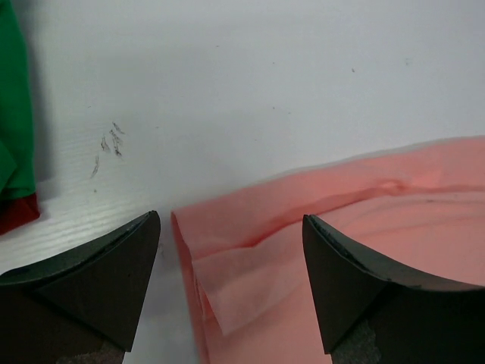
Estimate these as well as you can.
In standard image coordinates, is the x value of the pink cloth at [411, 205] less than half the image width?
no
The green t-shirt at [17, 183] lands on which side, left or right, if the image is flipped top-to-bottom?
left
